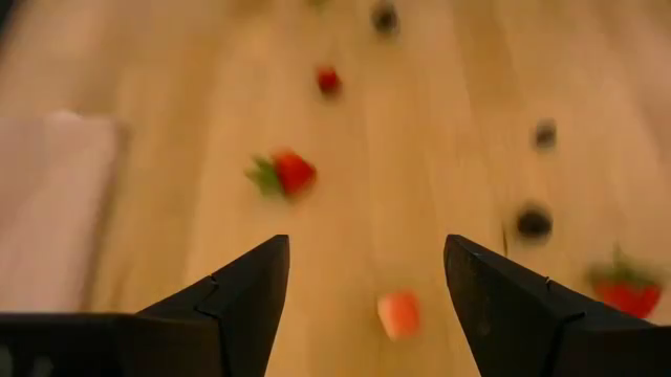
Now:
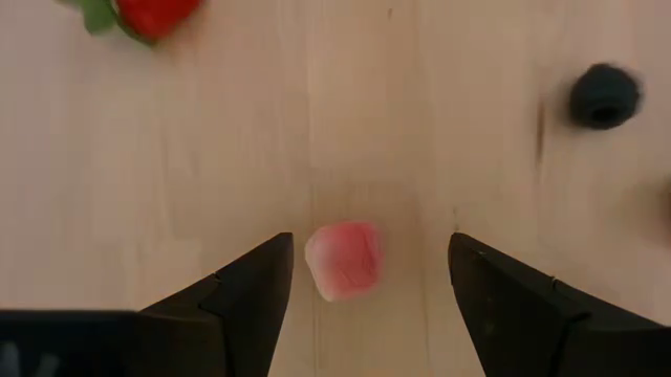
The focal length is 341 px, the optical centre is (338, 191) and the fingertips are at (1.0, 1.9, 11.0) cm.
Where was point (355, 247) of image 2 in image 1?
[407, 306]
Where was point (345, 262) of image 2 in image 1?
[401, 315]
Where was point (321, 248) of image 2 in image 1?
[387, 306]
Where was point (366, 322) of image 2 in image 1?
[413, 356]
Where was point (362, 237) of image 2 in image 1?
[408, 298]
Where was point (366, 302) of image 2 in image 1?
[412, 342]
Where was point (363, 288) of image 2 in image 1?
[411, 332]
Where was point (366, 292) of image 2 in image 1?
[413, 335]
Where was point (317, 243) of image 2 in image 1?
[384, 303]
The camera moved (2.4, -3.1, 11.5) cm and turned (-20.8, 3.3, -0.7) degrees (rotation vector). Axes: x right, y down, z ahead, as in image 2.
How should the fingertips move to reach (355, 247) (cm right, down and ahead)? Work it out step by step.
Match in image 1: (407, 306)
Lens distortion: small
Without the rotation = (407, 306) rotated by (20.8, -3.3, 0.7) degrees = (383, 178)
Disparity in y = 178 - 247 = -69 px
Pixels from centre = 178 - 191 = -13 px
Depth = (focal length * move down - pixels from centre * move ahead) / disparity = (341 * (-3.1) - (-13) * 11.5) / (-69) = (-1057.1 - (-149.5)) / (-69) = -907.6 / (-69) = 13.2 cm
Right of the camera = (x - centre x) * depth / focal length = (355 - 338) * 13.2 / 341 = 0.7 cm
Down from the camera = (y - centre y) * depth / focal length = (247 - 191) * 13.2 / 341 = 2.2 cm
Offset = (right, down, depth) - fingertips = (0.7, 2.2, 13.2) - (1.0, 1.9, 11.0) = (-0.3, 0.3, 2.2) cm
Between the fingers? no
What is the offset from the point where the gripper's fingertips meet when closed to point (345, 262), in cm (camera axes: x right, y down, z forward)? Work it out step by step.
Match in image 1: (401, 315)
Lens distortion: small
Without the rotation = (401, 315) rotated by (20.8, -3.3, 0.7) degrees = (377, 186)
Disparity in y = 186 - 262 = -76 px
Pixels from centre = 186 - 191 = -5 px
Depth = (focal length * move down - pixels from centre * move ahead) / disparity = (341 * (-3.1) - (-5) * 11.5) / (-76) = (-1057.1 - (-57.5)) / (-76) = -999.6 / (-76) = 13.2 cm
Right of the camera = (x - centre x) * depth / focal length = (345 - 338) * 13.2 / 341 = 0.3 cm
Down from the camera = (y - centre y) * depth / focal length = (262 - 191) * 13.2 / 341 = 2.7 cm
Offset = (right, down, depth) - fingertips = (0.3, 2.7, 13.2) - (1.0, 1.9, 11.0) = (-0.7, 0.8, 2.2) cm
Between the fingers? no
